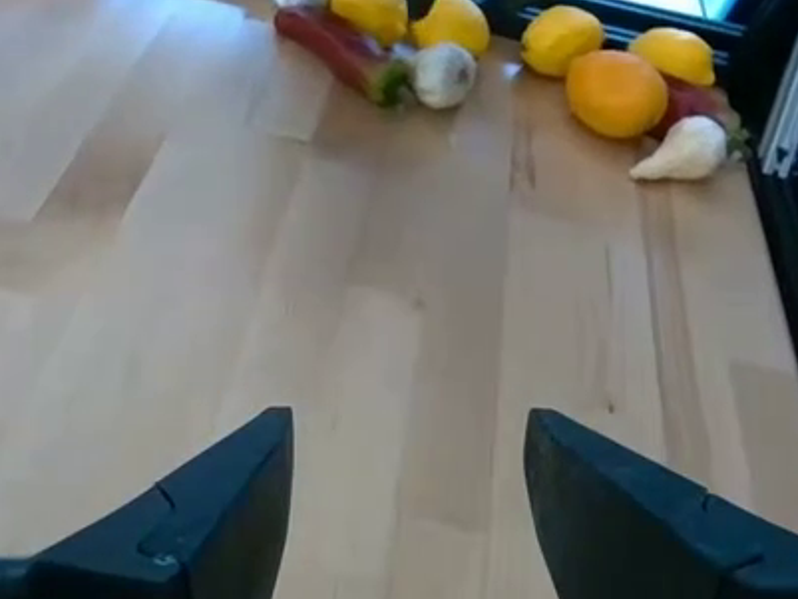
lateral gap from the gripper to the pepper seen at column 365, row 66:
Left by 1 millimetre
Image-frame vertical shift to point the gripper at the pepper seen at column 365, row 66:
Up
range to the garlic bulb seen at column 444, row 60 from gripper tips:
405 millimetres
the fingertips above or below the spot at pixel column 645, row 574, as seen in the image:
Above
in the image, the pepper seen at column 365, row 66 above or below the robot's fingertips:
Above
